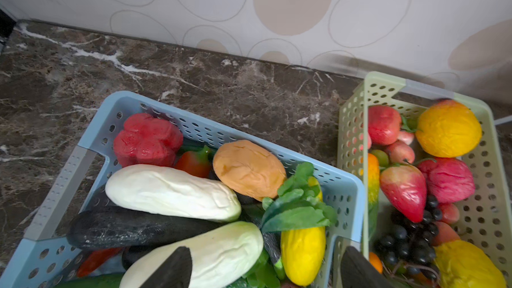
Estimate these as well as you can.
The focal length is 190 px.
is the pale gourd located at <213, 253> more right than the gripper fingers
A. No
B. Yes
A. No
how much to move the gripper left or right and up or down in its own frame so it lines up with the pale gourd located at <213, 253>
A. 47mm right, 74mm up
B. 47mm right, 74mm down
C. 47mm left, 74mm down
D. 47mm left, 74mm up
C. 47mm left, 74mm down
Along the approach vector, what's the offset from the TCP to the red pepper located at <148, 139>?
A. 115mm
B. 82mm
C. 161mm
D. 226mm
A. 115mm
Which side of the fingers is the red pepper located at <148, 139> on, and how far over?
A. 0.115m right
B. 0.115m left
B. 0.115m left
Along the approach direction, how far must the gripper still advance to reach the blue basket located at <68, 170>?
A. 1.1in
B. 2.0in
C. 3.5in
C. 3.5in
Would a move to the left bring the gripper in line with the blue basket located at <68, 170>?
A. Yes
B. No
A. Yes
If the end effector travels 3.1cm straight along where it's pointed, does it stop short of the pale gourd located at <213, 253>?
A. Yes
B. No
A. Yes
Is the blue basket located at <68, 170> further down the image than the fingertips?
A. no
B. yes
A. no
